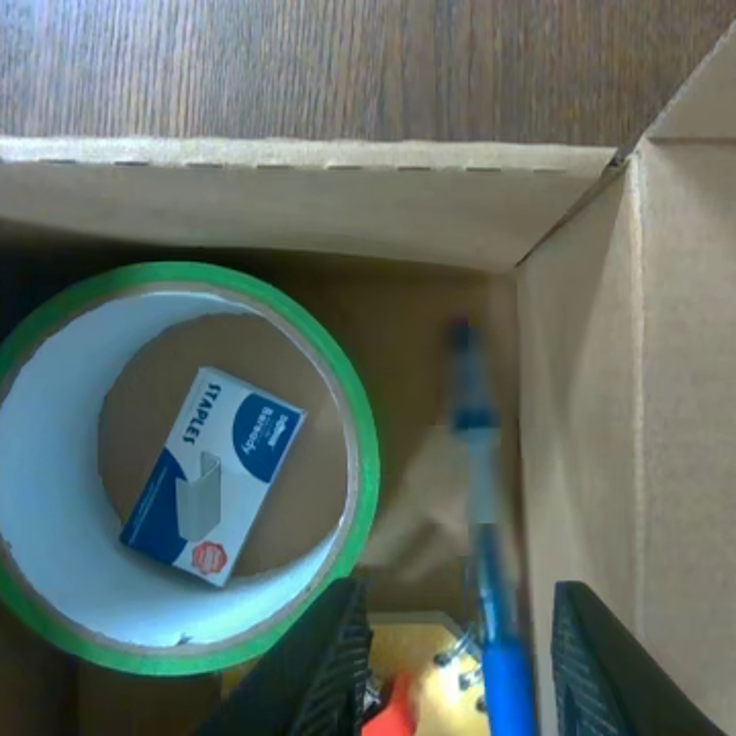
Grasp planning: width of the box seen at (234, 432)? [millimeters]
30 millimeters.
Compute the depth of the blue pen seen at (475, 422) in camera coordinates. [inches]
7.7 inches.
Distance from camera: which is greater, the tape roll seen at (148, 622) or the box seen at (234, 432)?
The box.
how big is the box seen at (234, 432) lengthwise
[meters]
0.051 meters.
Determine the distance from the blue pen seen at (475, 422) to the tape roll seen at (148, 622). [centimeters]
9.8 centimeters.
